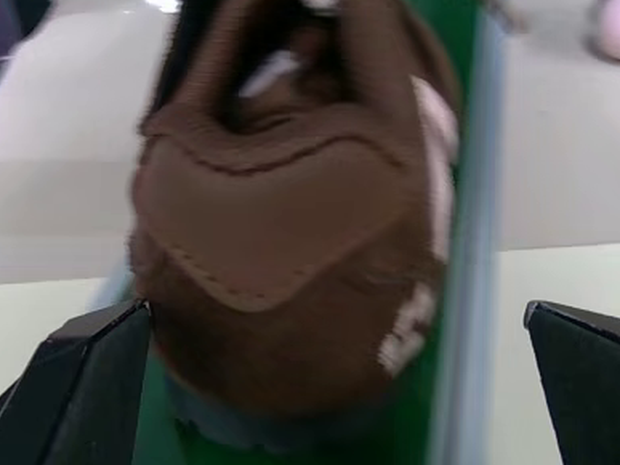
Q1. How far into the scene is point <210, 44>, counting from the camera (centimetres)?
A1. 11.8 centimetres

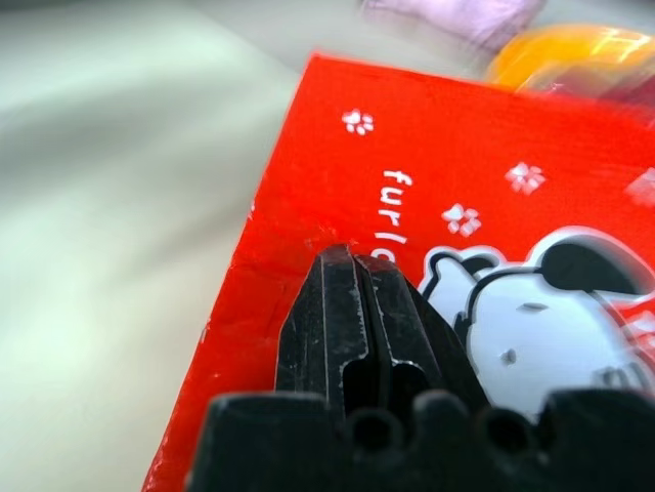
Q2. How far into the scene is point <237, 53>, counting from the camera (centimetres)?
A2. 32.4 centimetres

